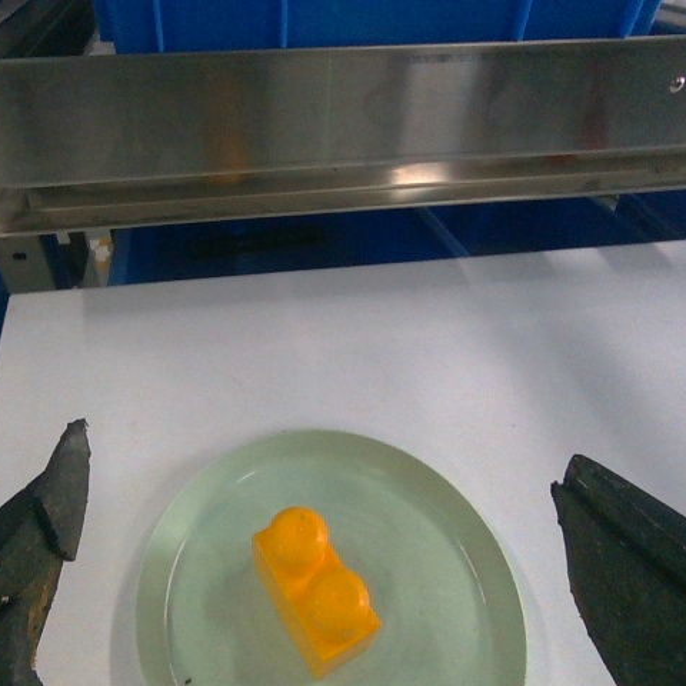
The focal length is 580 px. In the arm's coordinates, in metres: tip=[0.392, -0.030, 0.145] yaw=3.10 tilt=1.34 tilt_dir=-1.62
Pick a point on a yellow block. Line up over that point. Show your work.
Yellow block: pixel (315, 589)
Going straight down, the gripper lands: below the image
Gap right in the image ≈ 0.011 m
Gap up in the image ≈ 0.047 m
Image right, in the arm's axes = (cos(yaw), sin(yaw)) = (cos(3.10), sin(3.10)) = (-0.999, 0.042)
Image up, in the arm's axes = (-sin(yaw), cos(yaw)) = (-0.042, -0.999)
Move = gap right × image right + gap up × image up = 0.011 × (-0.999, 0.042) + 0.047 × (-0.042, -0.999) = (-0.013, -0.046) m
New position = tip + move = (0.392, -0.030) + (-0.013, -0.046) = (0.379, -0.076) m
Distance to move = √((-0.013)² + (-0.046)²) = 0.048 m
Lined up to begin with (within 0.02 m)? 0.048 ≥ 0.02, so no
